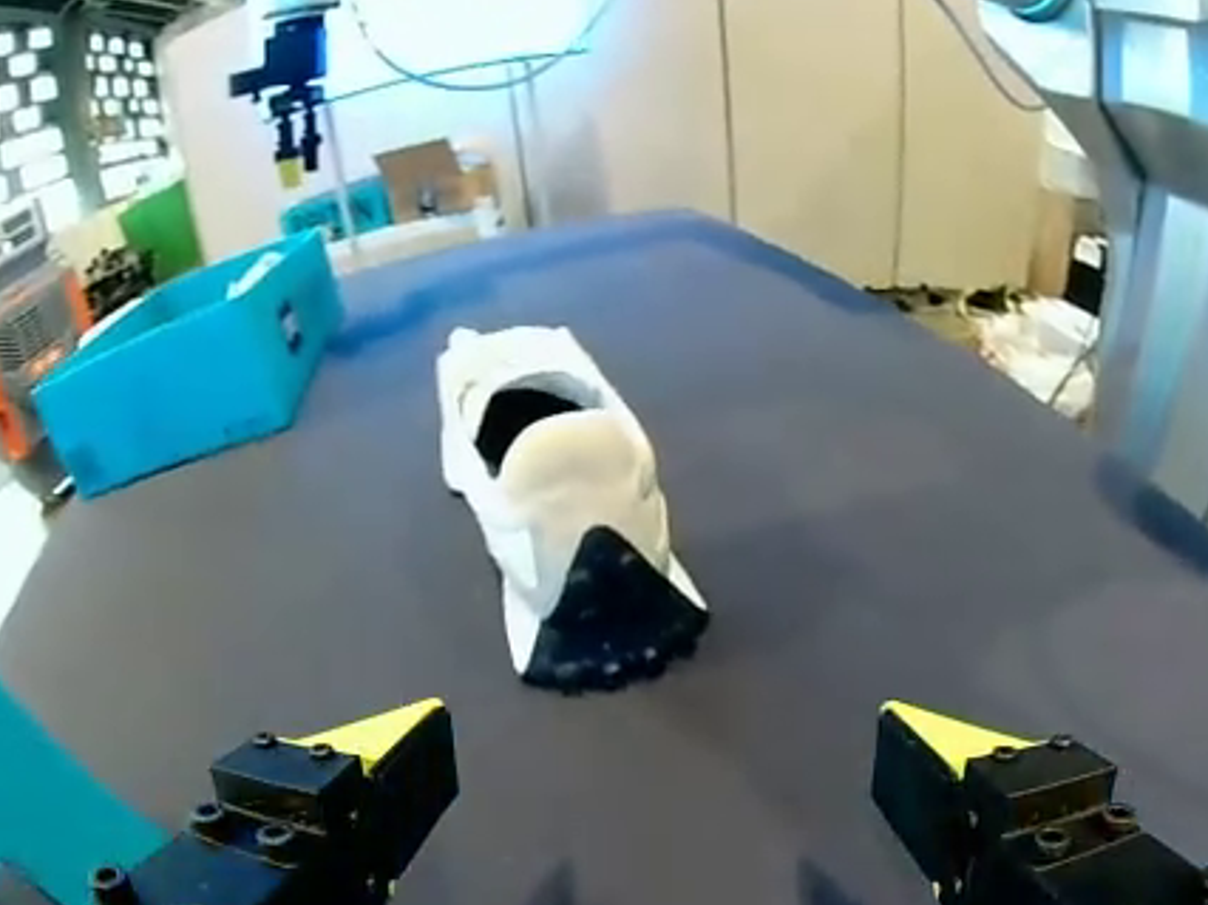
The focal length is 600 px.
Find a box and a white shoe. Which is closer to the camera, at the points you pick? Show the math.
Box: pixel (202, 370), depth ≈ 42.3 cm
White shoe: pixel (543, 449), depth ≈ 20.8 cm
Compare the depths: 20.8 < 42.3
Answer: white shoe
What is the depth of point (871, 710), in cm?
23.8
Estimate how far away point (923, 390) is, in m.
0.460
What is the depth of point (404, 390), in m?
0.531
